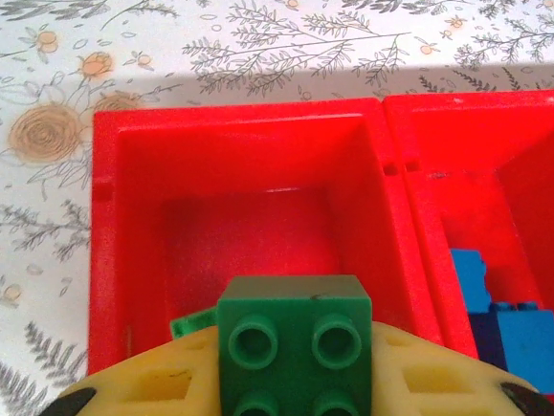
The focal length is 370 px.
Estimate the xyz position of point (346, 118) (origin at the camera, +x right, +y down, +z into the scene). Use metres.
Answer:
(0.030, -0.039, 0.159)

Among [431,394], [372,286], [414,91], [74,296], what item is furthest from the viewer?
[414,91]

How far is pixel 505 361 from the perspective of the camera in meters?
0.175

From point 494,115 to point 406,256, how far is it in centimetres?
9.1

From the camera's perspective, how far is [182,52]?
10.08 inches

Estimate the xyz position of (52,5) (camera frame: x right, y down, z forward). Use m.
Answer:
(-0.154, -0.139, 0.258)

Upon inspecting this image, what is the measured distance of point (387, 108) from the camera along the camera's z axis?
161mm

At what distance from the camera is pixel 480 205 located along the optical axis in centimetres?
23.6

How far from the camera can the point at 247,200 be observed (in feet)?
0.715

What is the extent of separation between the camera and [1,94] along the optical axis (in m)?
0.233

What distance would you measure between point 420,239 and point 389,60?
0.587 ft

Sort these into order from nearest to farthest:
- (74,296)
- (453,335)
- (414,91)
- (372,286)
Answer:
(453,335), (372,286), (74,296), (414,91)

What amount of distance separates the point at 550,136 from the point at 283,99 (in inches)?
6.30

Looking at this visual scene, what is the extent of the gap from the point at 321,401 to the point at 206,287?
0.139 meters

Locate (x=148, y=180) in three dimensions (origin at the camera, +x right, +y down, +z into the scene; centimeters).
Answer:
(-6.1, -1.3, 18.0)

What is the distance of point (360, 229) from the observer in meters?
0.176

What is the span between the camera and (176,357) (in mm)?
76

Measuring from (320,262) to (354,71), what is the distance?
0.472ft

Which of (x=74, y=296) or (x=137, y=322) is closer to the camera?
(x=137, y=322)

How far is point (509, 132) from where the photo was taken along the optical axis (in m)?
0.193

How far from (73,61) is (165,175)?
0.129 metres

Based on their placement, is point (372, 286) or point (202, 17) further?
point (202, 17)

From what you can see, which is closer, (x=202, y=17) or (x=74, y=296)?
(x=74, y=296)
